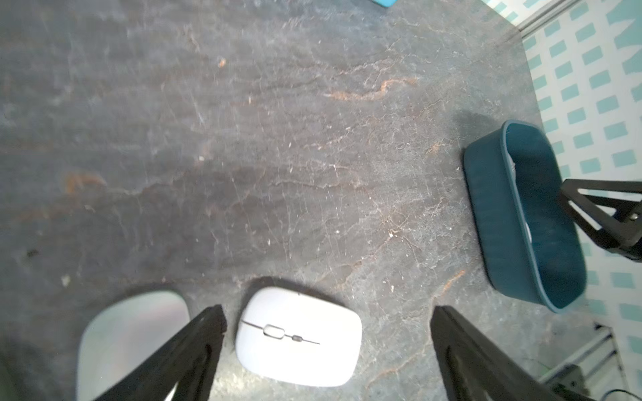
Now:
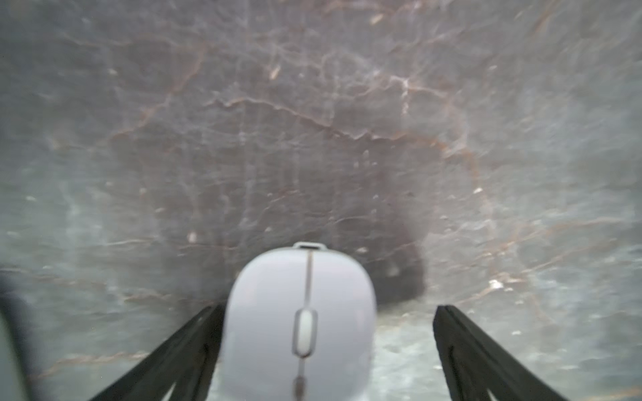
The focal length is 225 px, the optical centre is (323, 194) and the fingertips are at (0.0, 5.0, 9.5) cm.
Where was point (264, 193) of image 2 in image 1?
[295, 215]
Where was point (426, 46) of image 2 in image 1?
[337, 153]
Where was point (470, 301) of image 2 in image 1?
[384, 245]
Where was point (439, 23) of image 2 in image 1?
[339, 146]
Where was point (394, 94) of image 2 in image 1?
[332, 170]
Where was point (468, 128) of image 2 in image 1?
[359, 177]
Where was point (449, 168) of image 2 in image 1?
[357, 192]
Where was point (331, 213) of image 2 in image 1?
[322, 218]
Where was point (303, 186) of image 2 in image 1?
[309, 209]
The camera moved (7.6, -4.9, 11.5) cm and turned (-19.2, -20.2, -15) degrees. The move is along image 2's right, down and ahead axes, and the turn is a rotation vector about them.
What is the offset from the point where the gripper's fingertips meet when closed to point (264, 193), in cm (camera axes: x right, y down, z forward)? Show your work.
In image 1: (295, 215)
Lens distortion: small
Corrected for the turn = (295, 215) rotated by (19.2, 20.2, 15) degrees = (381, 141)
Parallax in x = 381 − 264 = 117 px
Pixels from centre = 381 − 323 = 58 px
Depth = (focal length × move right − pixels from centre × move ahead) / parallax = (225 × 7.6 − 58 × 11.5) / 117 = (1710 − 667) / 117 = 1043 / 117 = 8.9 cm
Right of the camera = (x − centre x) × depth / focal length = (264 − 323) × 8.9 / 225 = -2.3 cm
Down from the camera = (y − centre y) × depth / focal length = (193 − 194) × 8.9 / 225 = 0.0 cm
Offset = (right, down, depth) − fingertips = (-2.3, 0.0, 8.9) − (0.0, 5.0, 9.5) = (-2.3, -5.0, -0.6) cm
If I closed now, would that point be between the fingertips? no
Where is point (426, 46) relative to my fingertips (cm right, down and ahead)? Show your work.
In image 1: (337, 153)
Lens distortion: small
Corrected for the turn = (337, 153) rotated by (19.2, 20.2, 15) degrees = (455, 76)
Parallax in y = 76 − 46 = 30 px
Pixels from centre = 76 − 194 = -118 px
Depth = (focal length × move down − pixels from centre × move ahead) / parallax = (225 × (-4.9) − (-118) × 11.5) / 30 = (-1102.5 − (-1357)) / 30 = 254.5 / 30 = 8.5 cm
Right of the camera ≈ 3.8 cm
Down from the camera ≈ -5.2 cm
Offset = (right, down, depth) − fingertips = (3.8, -5.2, 8.5) − (0.0, 5.0, 9.5) = (3.8, -10.2, -1.0) cm
If I closed now, would that point be between the fingertips? no
